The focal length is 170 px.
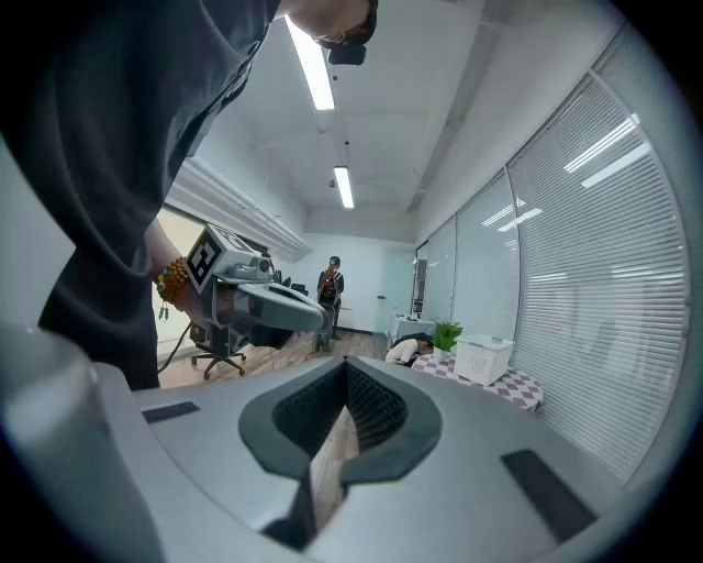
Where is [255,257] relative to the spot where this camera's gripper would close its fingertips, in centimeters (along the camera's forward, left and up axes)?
(9.8, 12.1, 8.0)

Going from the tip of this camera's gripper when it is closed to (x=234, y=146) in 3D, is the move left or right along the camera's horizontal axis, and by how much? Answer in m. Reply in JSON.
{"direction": "left", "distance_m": 1.726}

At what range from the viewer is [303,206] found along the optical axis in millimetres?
4406

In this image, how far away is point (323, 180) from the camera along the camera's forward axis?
11.254 feet

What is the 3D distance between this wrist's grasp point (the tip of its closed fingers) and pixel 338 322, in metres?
4.26

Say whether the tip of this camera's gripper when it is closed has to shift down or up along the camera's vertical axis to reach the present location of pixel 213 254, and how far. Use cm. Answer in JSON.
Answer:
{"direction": "up", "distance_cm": 8.0}

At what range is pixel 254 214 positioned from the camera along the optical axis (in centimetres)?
239.3

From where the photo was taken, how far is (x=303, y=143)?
2.36m

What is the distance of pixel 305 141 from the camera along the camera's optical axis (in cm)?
230.7

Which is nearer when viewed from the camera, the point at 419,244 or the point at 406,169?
the point at 406,169

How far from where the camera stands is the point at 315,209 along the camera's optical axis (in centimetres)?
472.6

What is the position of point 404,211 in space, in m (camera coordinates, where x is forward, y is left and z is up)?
(4.376, -1.516, 1.855)

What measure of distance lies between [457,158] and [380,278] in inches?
120.76

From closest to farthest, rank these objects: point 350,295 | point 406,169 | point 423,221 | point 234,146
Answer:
point 234,146
point 406,169
point 423,221
point 350,295

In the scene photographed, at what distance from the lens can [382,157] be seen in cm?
263.7

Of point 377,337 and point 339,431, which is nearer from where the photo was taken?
point 339,431

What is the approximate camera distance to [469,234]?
1.78 m

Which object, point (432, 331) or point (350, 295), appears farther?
point (350, 295)

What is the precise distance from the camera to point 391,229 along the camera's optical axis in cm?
442.3

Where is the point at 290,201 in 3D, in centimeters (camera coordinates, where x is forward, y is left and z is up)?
(370.9, 146.2, 184.2)

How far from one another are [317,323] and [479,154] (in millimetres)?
2504

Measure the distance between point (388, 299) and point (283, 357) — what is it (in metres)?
2.81

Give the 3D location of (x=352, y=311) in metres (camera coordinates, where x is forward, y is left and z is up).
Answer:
(4.216, -0.032, -0.876)

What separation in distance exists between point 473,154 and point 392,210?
3.01m

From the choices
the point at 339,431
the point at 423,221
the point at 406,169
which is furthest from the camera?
the point at 423,221

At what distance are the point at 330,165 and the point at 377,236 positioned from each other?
2.19 m

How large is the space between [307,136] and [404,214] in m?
3.28
